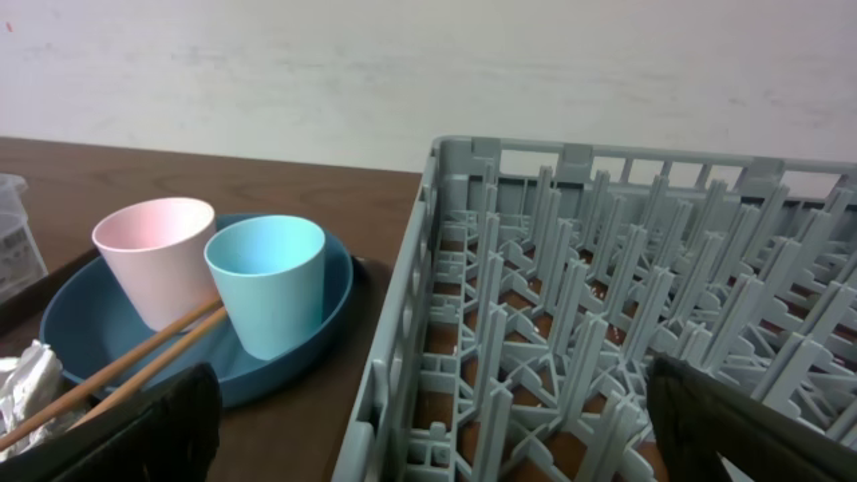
- Ignoring the half of the frame that the light-blue cup is missing from, which half remains to look at, left or right? Answer in JSON.
- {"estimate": "left"}
- If the gripper swept sideways toward the light-blue cup, which of its sides, right or left, would the gripper reach first, as seen from the camera? Answer in JSON.
- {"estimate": "right"}
